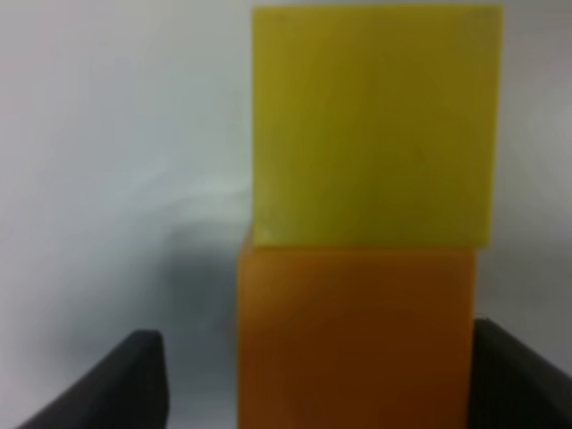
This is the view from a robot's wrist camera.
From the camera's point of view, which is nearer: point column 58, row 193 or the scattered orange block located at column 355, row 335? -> scattered orange block located at column 355, row 335
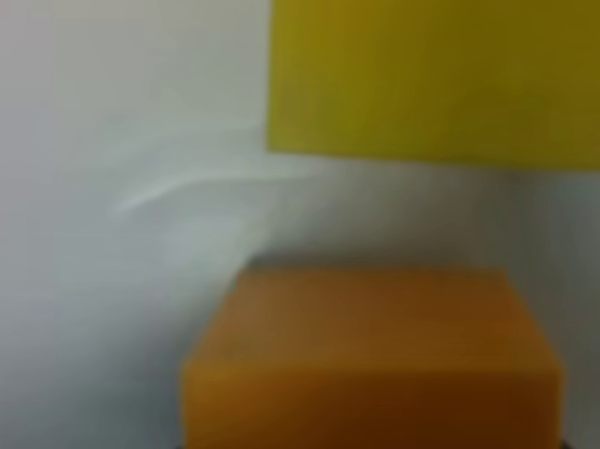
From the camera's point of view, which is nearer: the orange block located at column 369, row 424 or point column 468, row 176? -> orange block located at column 369, row 424
